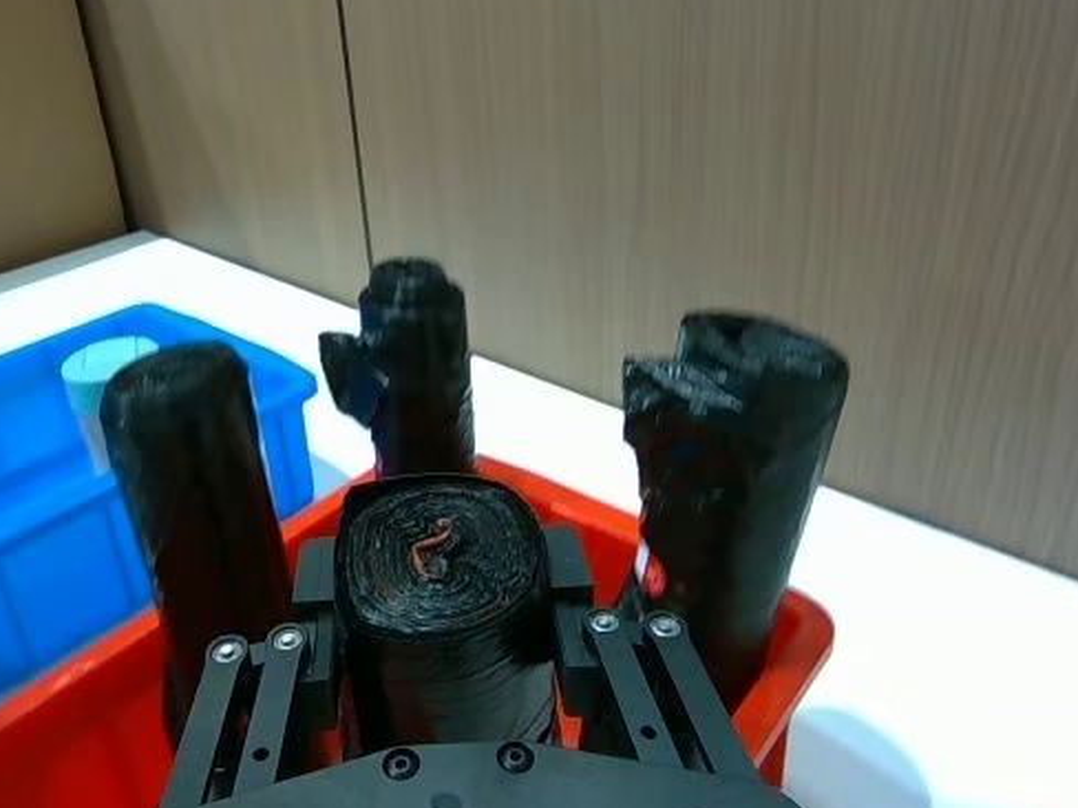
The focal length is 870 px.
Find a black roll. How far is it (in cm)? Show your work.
Pixel: (440, 557)
Opposite edges: (343, 619), (545, 604)
Apparent size = √((545 − 343)² + (619 − 604)²) = 203 px
Physical size ≈ 3.3 cm
Distance from the camera = focal length × physical size ÷ apparent size = 870 × 3.3 ÷ 203 = 14.1 cm
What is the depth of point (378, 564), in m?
0.145
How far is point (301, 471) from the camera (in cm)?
45.0
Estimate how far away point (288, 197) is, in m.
0.719
